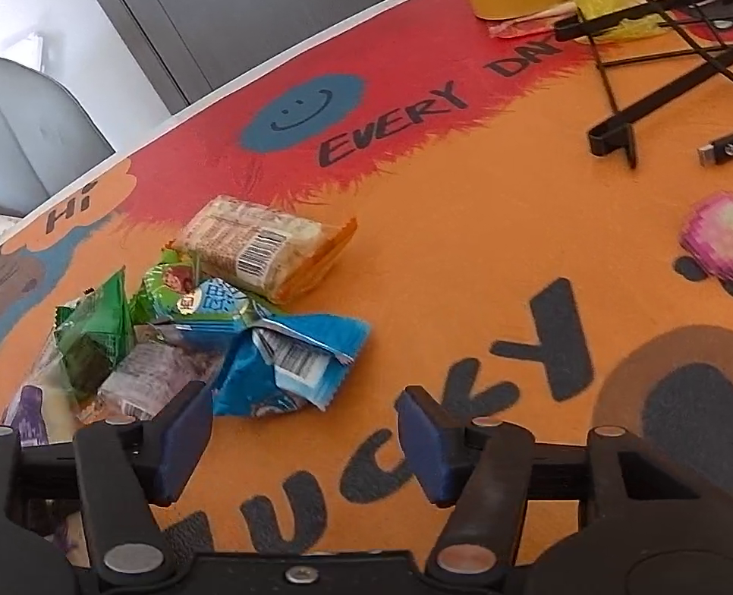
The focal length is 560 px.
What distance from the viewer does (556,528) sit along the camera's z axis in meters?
0.138

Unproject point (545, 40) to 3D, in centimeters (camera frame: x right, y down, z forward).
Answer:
(11.6, -15.8, 31.9)

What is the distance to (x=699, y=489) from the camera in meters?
0.071

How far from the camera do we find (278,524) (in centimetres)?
17.7

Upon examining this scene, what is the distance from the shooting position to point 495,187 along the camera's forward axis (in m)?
0.248

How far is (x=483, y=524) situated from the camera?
0.224 feet

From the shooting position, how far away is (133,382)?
0.697ft

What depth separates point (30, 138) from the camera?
31.27 inches

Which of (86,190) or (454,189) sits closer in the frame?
(454,189)

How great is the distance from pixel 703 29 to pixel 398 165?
20.6cm

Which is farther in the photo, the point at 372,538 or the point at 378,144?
the point at 378,144

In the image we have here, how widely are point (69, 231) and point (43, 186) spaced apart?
56.0 cm

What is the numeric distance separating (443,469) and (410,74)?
309 mm

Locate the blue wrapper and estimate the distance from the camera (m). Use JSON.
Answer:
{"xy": [286, 366], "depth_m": 0.186}

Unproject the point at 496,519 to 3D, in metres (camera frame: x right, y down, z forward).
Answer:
(0.018, 0.029, 0.069)

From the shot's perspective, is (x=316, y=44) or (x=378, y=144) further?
(x=316, y=44)

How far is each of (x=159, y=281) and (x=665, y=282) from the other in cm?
21.0

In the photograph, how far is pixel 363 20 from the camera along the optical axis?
0.454 m
